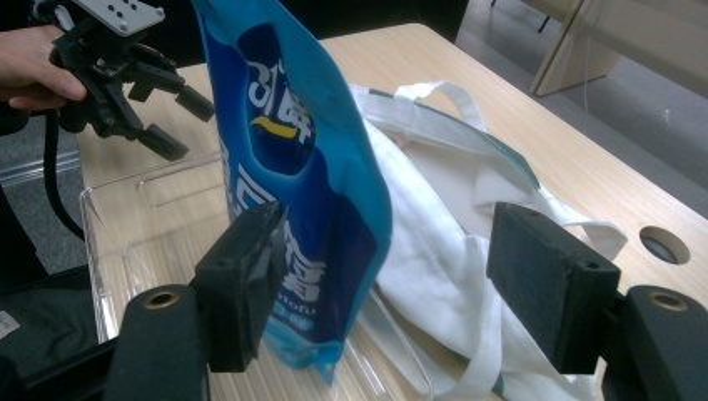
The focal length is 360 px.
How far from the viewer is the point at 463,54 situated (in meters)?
0.619

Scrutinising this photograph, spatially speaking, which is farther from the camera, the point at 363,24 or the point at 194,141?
the point at 363,24

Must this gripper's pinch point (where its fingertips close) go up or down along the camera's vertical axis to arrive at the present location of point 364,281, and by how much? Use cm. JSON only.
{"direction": "down", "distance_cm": 2.1}

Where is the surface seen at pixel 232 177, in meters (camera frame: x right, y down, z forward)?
(-0.065, -0.013, 0.199)

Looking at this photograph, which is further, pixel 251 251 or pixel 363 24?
pixel 363 24

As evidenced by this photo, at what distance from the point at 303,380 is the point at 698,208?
153.2cm

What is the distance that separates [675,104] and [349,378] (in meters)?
2.049

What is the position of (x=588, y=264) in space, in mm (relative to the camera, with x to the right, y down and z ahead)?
(44, 12, 67)

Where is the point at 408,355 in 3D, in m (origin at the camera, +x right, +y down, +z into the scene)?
(0.044, 0.122, 0.287)

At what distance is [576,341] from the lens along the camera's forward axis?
0.070m

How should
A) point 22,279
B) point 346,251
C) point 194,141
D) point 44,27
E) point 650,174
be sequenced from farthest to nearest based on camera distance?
point 650,174, point 22,279, point 194,141, point 44,27, point 346,251

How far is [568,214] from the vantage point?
266mm

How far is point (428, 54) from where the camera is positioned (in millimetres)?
611

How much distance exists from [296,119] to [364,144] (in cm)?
4.9

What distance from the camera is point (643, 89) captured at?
1673 mm

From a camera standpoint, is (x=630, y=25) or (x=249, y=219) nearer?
(x=249, y=219)

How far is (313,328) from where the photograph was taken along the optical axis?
0.197 meters

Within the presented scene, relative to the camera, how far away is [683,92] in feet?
5.498

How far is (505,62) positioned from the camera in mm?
1735

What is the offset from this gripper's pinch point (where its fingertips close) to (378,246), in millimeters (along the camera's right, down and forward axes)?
(-1, 6, 6)

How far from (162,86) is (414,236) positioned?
12.08 inches

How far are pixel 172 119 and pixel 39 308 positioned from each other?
0.260m

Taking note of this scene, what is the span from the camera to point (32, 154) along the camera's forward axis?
1224 mm

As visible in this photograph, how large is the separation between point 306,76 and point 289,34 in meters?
0.016

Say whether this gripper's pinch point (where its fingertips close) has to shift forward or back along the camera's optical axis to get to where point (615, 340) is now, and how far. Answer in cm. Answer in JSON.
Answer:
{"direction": "back", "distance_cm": 4.7}

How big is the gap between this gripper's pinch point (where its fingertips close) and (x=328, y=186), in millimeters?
30

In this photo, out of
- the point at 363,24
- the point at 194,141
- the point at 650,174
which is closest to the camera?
the point at 194,141
